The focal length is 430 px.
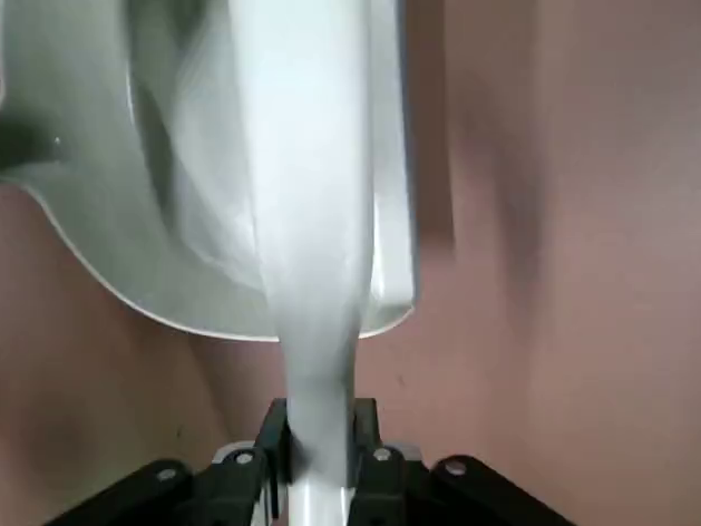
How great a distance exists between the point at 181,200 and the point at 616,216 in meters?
0.267

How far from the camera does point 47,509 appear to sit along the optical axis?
438 millimetres

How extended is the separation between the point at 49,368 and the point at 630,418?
46.7 cm

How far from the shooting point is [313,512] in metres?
0.135

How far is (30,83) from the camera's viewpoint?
216 millimetres

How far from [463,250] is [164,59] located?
21.7 cm

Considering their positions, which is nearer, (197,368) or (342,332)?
(342,332)

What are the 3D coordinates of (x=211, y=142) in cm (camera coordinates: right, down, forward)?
(-8.4, -7.3, 26.0)

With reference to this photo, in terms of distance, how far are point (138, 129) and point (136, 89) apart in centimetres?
2.3

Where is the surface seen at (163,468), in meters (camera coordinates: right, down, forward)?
(-0.045, 0.050, 0.103)

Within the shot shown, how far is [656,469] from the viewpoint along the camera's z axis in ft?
1.065

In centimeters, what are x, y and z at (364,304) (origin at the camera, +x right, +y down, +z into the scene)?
(0.4, 1.3, 12.9)

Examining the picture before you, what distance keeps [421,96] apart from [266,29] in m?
0.163

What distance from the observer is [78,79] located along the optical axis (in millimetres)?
235

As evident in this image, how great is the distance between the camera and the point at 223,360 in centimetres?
34.0

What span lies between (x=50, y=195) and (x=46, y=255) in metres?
0.124

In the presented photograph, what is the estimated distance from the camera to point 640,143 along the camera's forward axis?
245mm

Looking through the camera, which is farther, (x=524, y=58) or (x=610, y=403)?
(x=610, y=403)

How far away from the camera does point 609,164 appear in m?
0.251

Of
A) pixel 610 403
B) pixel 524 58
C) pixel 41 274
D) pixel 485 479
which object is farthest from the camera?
pixel 41 274

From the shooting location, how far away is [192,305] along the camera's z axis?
0.240m

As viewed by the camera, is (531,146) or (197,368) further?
(197,368)

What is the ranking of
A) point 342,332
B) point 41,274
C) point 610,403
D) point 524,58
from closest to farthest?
point 342,332 → point 524,58 → point 610,403 → point 41,274
